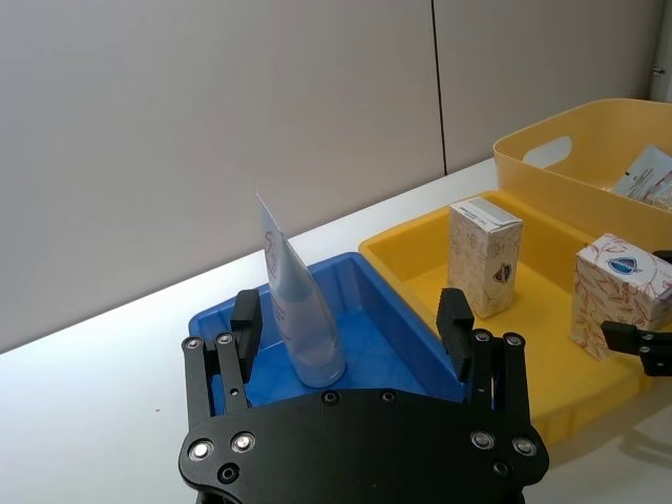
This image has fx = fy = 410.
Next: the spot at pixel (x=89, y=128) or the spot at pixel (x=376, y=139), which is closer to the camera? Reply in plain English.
Looking at the spot at pixel (x=89, y=128) and the spot at pixel (x=376, y=139), what sits nearer the lens is the spot at pixel (x=89, y=128).
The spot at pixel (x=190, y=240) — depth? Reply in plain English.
The spot at pixel (x=190, y=240) appears at a camera distance of 50.9 cm.
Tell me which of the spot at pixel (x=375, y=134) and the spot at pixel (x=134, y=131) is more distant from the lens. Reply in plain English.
As for the spot at pixel (x=375, y=134) and the spot at pixel (x=134, y=131), the farther away is the spot at pixel (x=375, y=134).
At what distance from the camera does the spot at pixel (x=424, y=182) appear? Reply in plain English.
Looking through the camera, the spot at pixel (x=424, y=182) is about 67.7 cm away.
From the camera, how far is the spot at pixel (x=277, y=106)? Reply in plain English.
Measured from the camera, the spot at pixel (x=277, y=106) is 48.3 cm away.
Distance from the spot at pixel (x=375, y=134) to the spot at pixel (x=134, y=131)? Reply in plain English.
The vector from the spot at pixel (x=134, y=131) to the spot at pixel (x=375, y=134) has a length of 30.8 cm.
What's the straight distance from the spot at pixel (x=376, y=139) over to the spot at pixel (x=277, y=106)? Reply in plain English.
The vector from the spot at pixel (x=376, y=139) to the spot at pixel (x=277, y=106) has a length of 16.2 cm.
